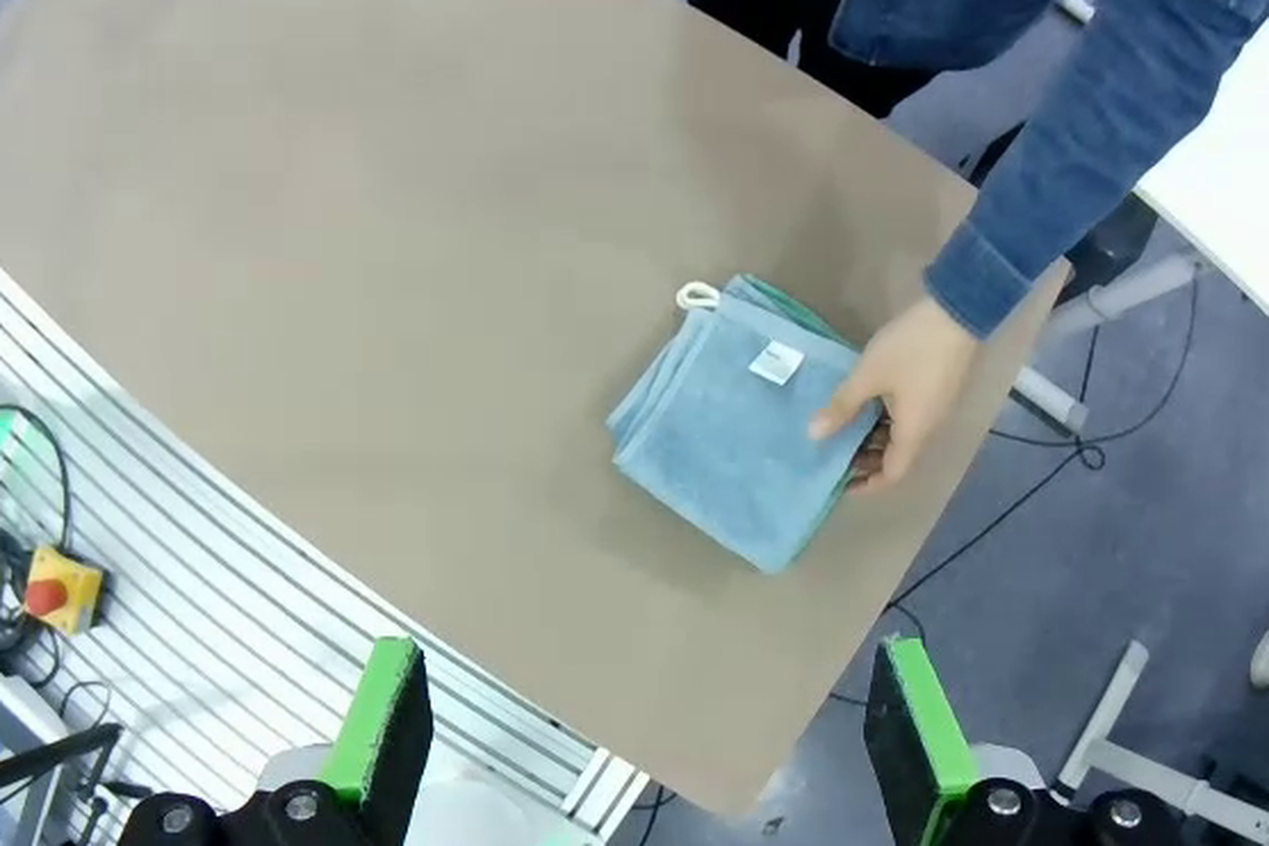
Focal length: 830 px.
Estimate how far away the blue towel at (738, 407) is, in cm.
65.4
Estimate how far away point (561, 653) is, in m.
0.653
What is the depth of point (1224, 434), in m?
1.646
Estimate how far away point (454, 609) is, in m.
0.651
